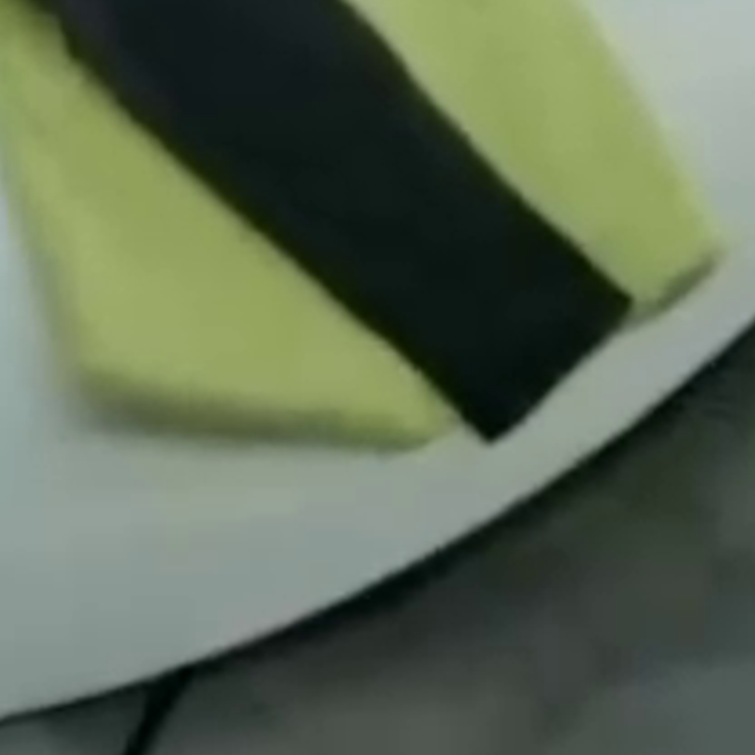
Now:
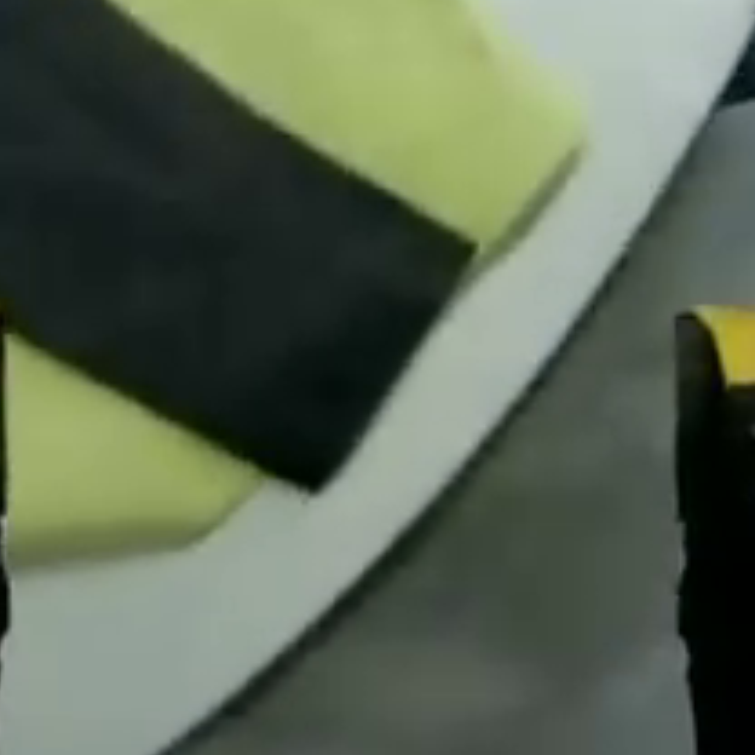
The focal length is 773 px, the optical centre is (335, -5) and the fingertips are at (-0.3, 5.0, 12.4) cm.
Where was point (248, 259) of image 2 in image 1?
[473, 268]
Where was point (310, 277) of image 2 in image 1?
[513, 292]
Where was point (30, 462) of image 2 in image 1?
[311, 367]
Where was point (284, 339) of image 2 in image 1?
[488, 328]
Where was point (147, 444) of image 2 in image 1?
[389, 374]
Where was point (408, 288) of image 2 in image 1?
[581, 317]
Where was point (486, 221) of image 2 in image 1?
[645, 286]
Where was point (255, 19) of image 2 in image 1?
[508, 114]
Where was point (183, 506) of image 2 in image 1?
[405, 424]
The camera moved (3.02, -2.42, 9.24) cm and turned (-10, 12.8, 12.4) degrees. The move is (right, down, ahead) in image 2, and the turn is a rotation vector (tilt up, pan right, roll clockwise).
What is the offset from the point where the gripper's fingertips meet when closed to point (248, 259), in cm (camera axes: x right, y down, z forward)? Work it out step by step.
Same point in image 1: (473, 268)
Lens distortion: significant, but it mostly cancels in the depth
Without the rotation = (473, 268) rotated by (10, -12.8, -12.4) degrees = (335, 105)
Shift in y = 105 - 259 = -154 px
Pixels from centre = 105 - (-5) = 110 px
Depth = (focal length * move down - pixels from centre * move ahead) / shift = (773 * (-2.42) - 110 * 9.24) / (-154) = (-1870.66 - 1016.4) / (-154) = -2887.06 / (-154) = 18.7 cm
Right of the camera ≈ -2.2 cm
Down from the camera ≈ 6.7 cm
Offset = (right, down, depth) - fingertips = (-2.2, 6.7, 18.7) - (-0.3, 5.0, 12.4) = (-1.9, 1.7, 6.3) cm
Between the fingers? no
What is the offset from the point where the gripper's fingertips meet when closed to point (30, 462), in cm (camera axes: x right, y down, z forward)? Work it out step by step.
Same point in image 1: (311, 367)
Lens distortion: too large to triangulate
Depth by eye ≈ 14.0 cm
Right of the camera ≈ -6.8 cm
Down from the camera ≈ 10.5 cm
Offset = (right, down, depth) - fingertips = (-6.8, 10.5, 14.0) - (-0.3, 5.0, 12.4) = (-6.5, 5.5, 1.6) cm
Between the fingers? no
